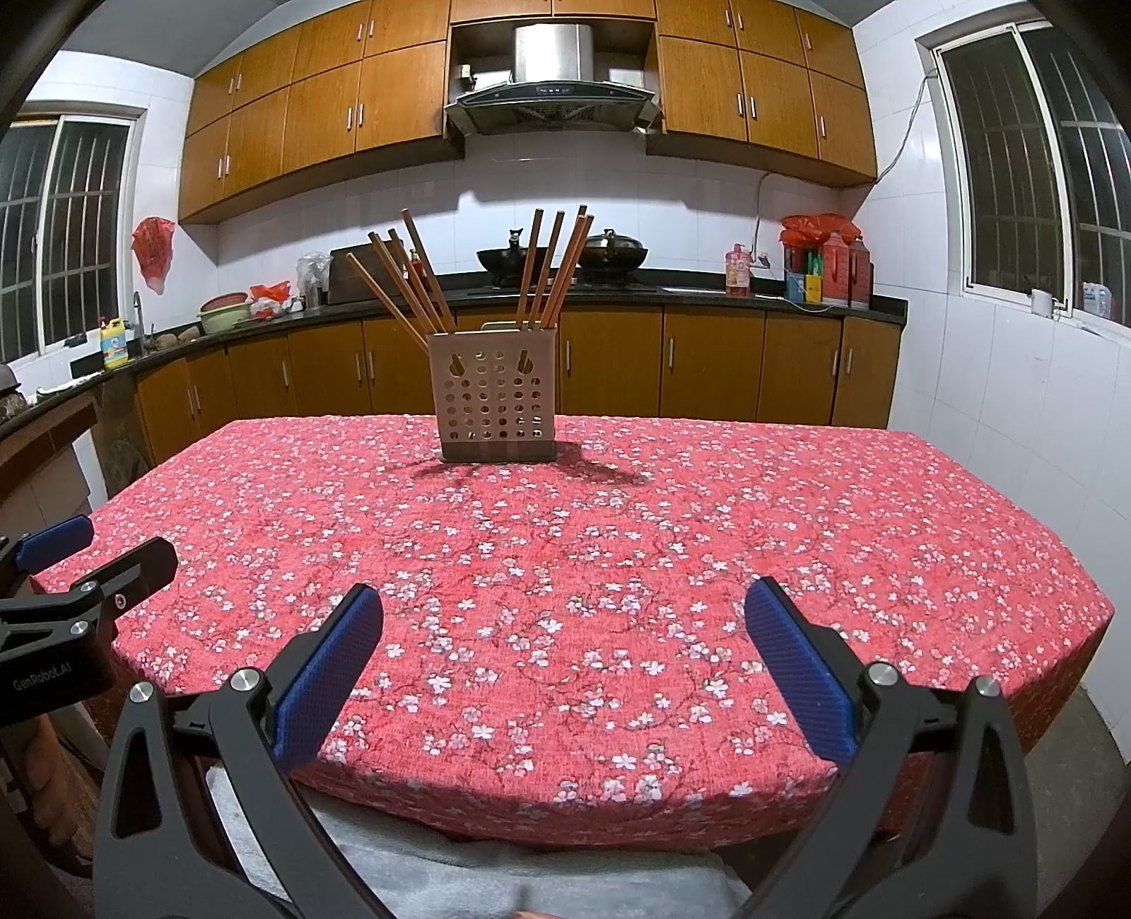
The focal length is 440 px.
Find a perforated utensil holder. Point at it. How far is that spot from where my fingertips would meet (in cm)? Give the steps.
Where the fingertips would meet: pixel (568, 579), depth ≈ 12.9 cm
Perforated utensil holder: pixel (493, 377), depth ≈ 43.1 cm
Ahead = object depth - fingertip depth = 43.1 - 12.9 = 30.2 cm
Right of the fingertips ≈ -7.3 cm
Down from the fingertips ≈ -11.8 cm
Straight-line distance = √(ahead² + right² + down²) = √(30.2² + (-7.3)² + (-11.8)²) = 33.2 cm
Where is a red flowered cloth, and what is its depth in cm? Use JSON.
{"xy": [567, 681], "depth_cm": 21.0}
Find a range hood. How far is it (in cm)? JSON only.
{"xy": [555, 90], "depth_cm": 124.6}
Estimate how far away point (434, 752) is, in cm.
16.4
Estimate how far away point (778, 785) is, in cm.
14.2
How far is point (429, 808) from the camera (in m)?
0.145
